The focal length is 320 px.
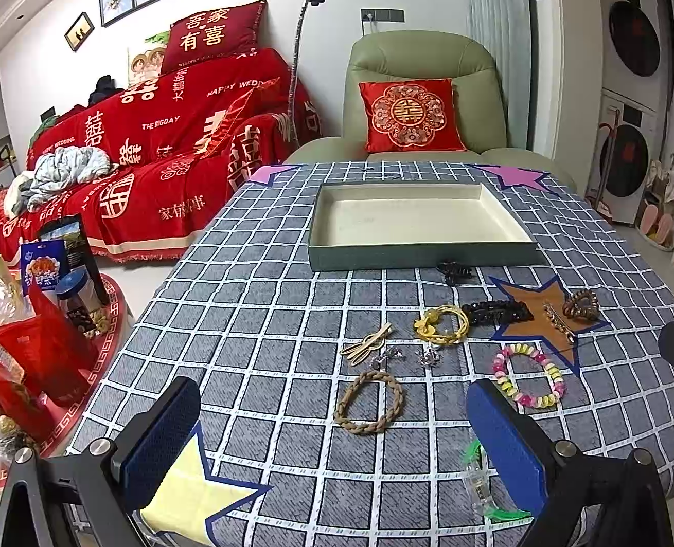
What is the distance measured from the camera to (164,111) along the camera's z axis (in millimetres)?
1549

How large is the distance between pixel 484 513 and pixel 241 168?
1.216 metres

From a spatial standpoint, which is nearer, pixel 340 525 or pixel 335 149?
pixel 340 525

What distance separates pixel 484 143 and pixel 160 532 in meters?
1.567

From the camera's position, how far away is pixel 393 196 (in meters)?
0.533

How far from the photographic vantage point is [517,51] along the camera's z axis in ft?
3.407

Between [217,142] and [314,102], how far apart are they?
0.819 metres

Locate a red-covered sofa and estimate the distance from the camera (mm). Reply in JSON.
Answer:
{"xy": [163, 142], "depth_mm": 1594}

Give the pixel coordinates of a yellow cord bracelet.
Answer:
[440, 324]

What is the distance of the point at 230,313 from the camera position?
330mm

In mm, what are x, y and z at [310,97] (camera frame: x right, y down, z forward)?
(-158, -1091, 1745)

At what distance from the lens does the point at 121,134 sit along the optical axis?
159.2 cm

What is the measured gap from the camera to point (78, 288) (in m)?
0.515

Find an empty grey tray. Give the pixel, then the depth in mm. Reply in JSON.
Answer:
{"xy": [423, 257], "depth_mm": 363}

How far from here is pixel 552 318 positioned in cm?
28.4

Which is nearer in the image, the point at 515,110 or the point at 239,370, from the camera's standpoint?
the point at 239,370

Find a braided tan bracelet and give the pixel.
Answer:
(369, 402)

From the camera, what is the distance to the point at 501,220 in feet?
1.459

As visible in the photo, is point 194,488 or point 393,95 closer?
point 194,488

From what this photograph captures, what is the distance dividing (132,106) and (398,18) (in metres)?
1.753

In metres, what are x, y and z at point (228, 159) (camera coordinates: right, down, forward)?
(-0.410, -0.439, 1.110)
